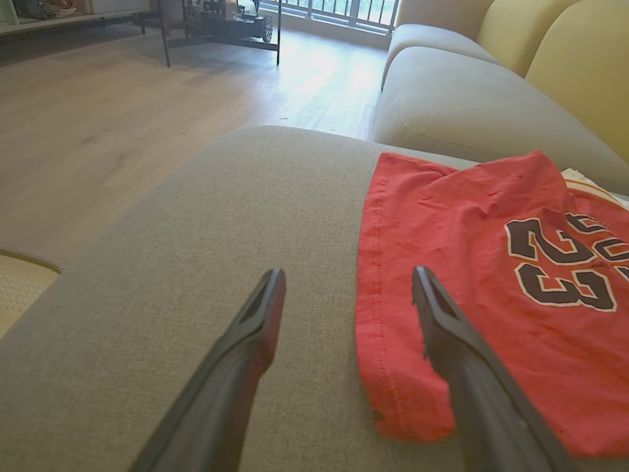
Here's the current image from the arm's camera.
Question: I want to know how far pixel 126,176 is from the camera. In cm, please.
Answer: Maybe 98.1 centimeters.

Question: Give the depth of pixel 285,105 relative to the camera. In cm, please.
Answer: It's 152.1 centimeters away.

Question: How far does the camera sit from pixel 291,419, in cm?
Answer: 17.4 centimeters.

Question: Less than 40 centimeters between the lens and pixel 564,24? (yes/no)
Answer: no

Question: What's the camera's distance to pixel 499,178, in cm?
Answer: It's about 31.8 centimeters away.

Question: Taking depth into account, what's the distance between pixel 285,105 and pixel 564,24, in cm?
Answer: Looks like 118.7 centimeters.

